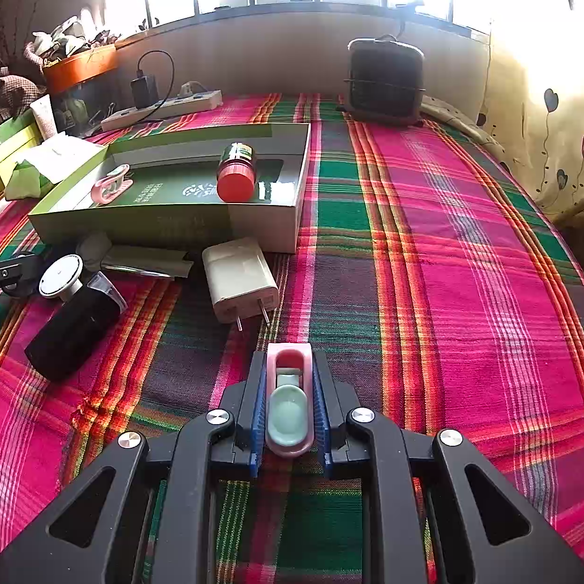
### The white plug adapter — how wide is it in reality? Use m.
0.032

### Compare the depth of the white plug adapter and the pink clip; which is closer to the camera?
pink clip

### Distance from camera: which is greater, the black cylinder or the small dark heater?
small dark heater

